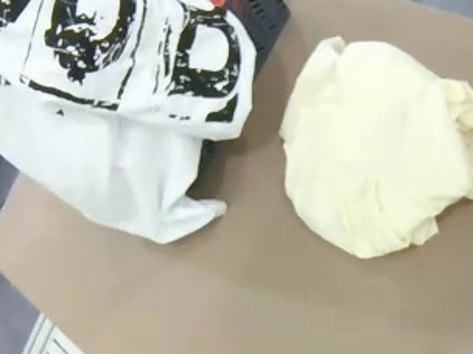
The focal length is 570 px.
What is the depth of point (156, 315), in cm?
68.4
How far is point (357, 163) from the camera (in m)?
0.562
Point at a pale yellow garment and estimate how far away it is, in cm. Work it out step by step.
Pixel: (391, 142)
Edges: (334, 244), (424, 69)
Span in the image = sqrt((424 - 334)^2 + (244 - 69)^2) = 197 px
True span: about 20.5 cm
Distance = focal length * true span / span in the image = 570 * 20.5 / 197 = 59.3 cm
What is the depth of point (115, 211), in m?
0.595
